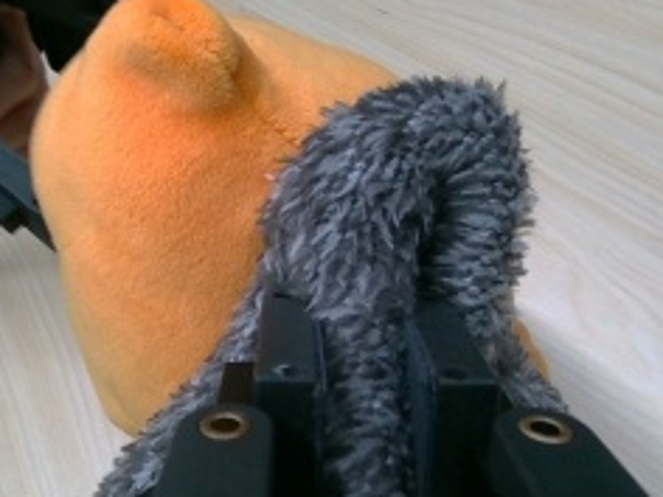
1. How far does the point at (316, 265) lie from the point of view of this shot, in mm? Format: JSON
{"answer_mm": 94}
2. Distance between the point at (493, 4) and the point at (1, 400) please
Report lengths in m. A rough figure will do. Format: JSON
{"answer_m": 0.37}
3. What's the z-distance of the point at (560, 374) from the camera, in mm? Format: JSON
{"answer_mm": 225}
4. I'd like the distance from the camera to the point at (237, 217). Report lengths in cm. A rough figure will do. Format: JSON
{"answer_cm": 15}
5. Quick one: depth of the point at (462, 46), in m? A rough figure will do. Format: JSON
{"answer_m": 0.38}
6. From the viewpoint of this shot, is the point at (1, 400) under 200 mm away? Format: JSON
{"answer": false}
